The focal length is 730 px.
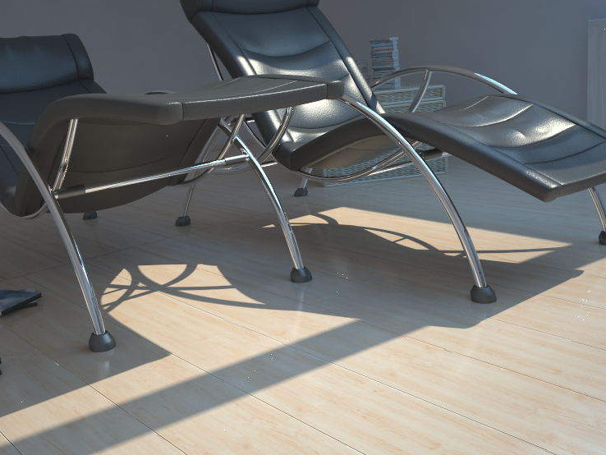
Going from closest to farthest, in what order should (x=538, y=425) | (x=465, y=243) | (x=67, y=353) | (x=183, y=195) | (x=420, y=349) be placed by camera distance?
(x=538, y=425)
(x=420, y=349)
(x=67, y=353)
(x=465, y=243)
(x=183, y=195)

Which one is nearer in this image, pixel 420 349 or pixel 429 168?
pixel 420 349

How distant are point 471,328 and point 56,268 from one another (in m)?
1.71

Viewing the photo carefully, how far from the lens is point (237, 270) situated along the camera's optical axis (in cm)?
271

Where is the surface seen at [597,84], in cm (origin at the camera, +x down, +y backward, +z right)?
(-77, -400, 158)

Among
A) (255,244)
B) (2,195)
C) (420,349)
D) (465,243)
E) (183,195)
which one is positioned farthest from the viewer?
(183,195)

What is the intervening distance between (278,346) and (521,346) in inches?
24.9

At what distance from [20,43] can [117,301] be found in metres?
1.51

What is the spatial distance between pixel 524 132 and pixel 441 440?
132 centimetres

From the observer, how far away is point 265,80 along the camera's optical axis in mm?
2237

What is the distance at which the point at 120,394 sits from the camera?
69.9 inches

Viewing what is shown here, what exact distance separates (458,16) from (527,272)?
271 cm

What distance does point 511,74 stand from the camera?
4509 millimetres

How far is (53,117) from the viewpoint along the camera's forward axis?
208 centimetres

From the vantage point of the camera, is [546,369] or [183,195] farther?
[183,195]

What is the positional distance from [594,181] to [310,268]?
99 cm

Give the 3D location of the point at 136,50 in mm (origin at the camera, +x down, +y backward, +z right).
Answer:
(-1367, -5539, -1284)

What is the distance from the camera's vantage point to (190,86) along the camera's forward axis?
5896 mm

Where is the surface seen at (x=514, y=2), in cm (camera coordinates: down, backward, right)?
(-134, -439, 126)

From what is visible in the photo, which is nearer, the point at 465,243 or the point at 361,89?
the point at 465,243

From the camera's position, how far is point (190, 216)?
369cm

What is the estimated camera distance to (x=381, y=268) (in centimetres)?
262

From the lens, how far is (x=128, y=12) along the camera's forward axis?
545cm
